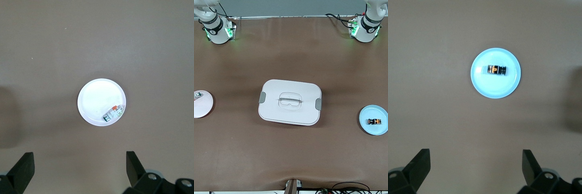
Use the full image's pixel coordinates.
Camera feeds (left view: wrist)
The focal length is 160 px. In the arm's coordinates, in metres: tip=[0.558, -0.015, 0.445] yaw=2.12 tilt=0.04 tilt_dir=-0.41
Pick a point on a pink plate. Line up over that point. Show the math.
Pink plate: at (96, 97)
Where the gripper would land: (90, 97)
Offset right in the picture ≈ 0.023 m
Offset up in the picture ≈ -0.002 m
Picture right, in the arm's axes = (cos(yaw), sin(yaw)) = (cos(2.12), sin(2.12)) = (-0.522, 0.853)
Picture up, in the arm's axes = (-sin(yaw), cos(yaw)) = (-0.853, -0.522)
Move = offset right * picture right + offset up * picture up = 0.023 * (-0.522, 0.853) + (-0.002) * (-0.853, -0.522) = (-0.010, 0.021) m
New position = tip + move = (0.558, -0.015) + (-0.010, 0.021) = (0.548, 0.006) m
Length of the move = sqrt((-0.010)^2 + 0.021^2) = 0.023 m
Lined up to begin with (within 0.02 m)? 0.023 >= 0.02, so no
